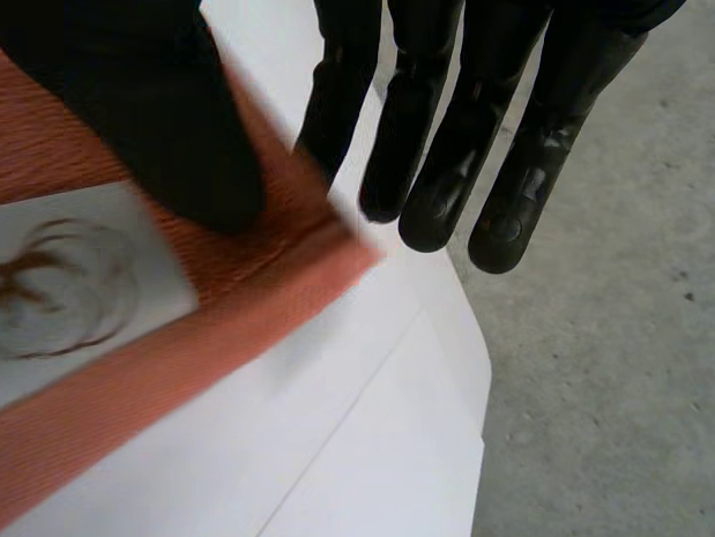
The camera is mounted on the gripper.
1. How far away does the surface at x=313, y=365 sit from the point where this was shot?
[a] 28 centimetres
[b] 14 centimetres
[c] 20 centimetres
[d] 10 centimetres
[c] 20 centimetres
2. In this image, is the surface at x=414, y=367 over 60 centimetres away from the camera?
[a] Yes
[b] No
[b] No
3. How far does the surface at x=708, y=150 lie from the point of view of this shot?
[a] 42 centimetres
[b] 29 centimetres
[a] 42 centimetres
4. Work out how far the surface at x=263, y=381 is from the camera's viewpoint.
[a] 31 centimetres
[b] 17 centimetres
[b] 17 centimetres
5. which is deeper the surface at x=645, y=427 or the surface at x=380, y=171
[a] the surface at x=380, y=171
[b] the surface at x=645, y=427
[b] the surface at x=645, y=427
